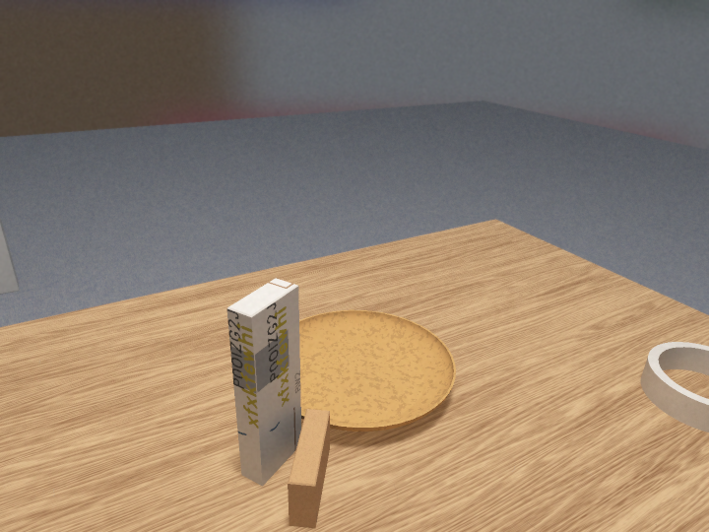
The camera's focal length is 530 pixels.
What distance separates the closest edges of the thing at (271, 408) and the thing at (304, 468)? 5mm
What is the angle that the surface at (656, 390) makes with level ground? 90 degrees
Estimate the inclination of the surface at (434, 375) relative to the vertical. 63 degrees
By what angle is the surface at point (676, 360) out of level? 90 degrees
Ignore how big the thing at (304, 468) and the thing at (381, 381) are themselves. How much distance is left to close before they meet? 4mm
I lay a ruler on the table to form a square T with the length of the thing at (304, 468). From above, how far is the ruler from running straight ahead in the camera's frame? 85 degrees
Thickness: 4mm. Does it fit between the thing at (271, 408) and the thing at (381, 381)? Yes
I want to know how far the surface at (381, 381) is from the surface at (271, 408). 135mm
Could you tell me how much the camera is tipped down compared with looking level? 26 degrees
